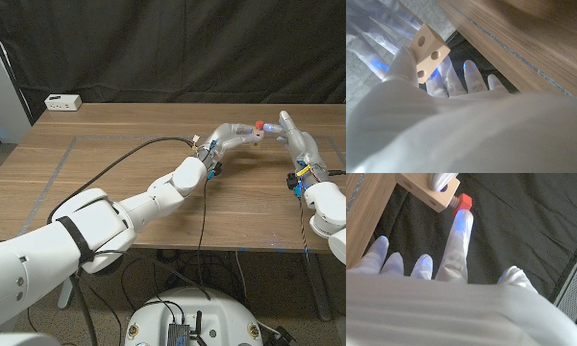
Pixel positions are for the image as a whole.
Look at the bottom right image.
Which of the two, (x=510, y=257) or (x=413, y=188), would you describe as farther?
(x=510, y=257)

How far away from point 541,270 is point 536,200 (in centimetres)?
27.2

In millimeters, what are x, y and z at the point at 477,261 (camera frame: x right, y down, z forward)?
(60, 7, 672)

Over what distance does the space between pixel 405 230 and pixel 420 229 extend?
0.189ft

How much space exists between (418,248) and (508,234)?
371mm

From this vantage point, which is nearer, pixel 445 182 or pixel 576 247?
pixel 445 182

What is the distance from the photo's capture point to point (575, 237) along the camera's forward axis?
786 millimetres

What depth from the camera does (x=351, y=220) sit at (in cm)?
33.1

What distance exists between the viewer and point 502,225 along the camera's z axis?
0.683 m

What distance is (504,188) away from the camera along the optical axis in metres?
0.669

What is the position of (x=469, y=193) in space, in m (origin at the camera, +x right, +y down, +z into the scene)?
(0.025, -0.239, 0.630)

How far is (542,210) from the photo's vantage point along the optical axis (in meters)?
0.726

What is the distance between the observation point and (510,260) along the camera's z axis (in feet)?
2.333

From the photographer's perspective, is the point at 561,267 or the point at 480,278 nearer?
the point at 480,278

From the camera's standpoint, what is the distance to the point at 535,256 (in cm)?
74.2

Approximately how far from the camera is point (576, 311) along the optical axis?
1464 millimetres

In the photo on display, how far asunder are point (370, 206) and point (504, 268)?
1.816 ft

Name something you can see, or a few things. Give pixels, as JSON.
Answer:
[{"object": "red-headed screw", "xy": [461, 199]}]
